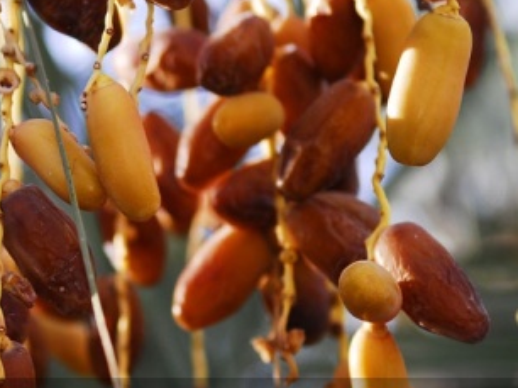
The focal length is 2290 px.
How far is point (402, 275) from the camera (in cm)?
57.9
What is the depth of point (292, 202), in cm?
66.0
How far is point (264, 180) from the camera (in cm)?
67.7
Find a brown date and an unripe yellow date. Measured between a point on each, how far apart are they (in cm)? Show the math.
Brown date: at (46, 249), depth: about 57.0 cm
Unripe yellow date: at (427, 87), depth: about 56.6 cm
Difference in the image plane: about 10.3 cm
Depth difference = 57.0 - 56.6 = 0.4 cm
Straight-line distance = sqrt(difference in the image plane^2 + depth difference^2) = sqrt(10.3^2 + 0.4^2) = 10.3 cm
